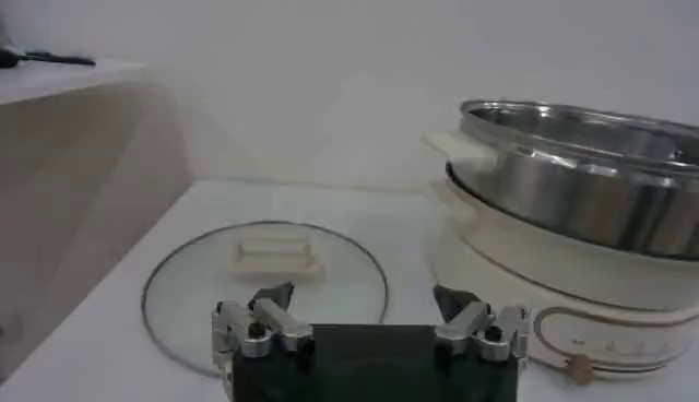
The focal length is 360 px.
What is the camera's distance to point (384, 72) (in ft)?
2.058

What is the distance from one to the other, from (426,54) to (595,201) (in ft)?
1.399

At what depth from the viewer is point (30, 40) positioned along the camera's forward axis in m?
0.612

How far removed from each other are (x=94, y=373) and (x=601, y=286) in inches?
17.54

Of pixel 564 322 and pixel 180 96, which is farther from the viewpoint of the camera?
pixel 180 96

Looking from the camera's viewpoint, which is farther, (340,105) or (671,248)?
(340,105)

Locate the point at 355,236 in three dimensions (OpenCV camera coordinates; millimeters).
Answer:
(13, 55, 564)

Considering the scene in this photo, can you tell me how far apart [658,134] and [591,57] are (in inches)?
9.61

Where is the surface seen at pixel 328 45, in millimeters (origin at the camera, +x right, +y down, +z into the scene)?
(-32, -264, 609)

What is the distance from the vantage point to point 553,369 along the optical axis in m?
0.356

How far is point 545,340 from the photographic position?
33.9 centimetres

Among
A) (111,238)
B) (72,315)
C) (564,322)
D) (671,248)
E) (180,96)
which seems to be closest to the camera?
(671,248)

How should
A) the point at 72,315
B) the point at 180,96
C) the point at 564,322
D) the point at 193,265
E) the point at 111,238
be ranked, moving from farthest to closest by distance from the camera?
the point at 111,238 > the point at 180,96 > the point at 193,265 > the point at 72,315 > the point at 564,322

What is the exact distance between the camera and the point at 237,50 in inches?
24.20

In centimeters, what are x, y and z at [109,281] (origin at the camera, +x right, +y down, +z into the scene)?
(-28.1, 9.4, 42.2)

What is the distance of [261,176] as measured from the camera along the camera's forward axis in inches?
28.35

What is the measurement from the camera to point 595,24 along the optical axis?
1.942ft

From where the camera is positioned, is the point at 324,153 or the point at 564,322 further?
the point at 324,153

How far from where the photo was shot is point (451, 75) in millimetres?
629

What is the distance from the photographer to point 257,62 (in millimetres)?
623

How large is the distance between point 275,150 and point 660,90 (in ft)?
2.325

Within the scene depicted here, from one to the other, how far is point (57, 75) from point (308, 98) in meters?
0.357

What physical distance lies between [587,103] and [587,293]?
0.481 metres
